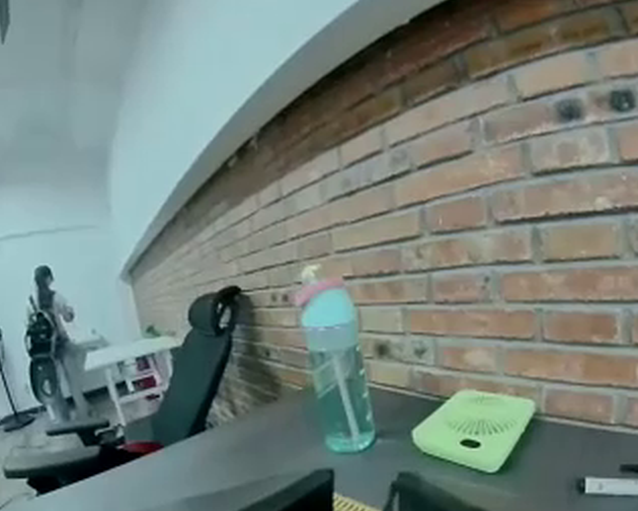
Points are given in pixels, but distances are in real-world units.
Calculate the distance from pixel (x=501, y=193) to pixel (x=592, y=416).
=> 0.365 metres.
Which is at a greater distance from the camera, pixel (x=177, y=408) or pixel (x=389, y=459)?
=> Pixel (x=177, y=408).
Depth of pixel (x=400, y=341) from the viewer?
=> 0.576 metres.
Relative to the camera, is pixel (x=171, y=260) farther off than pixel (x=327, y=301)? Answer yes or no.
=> Yes.
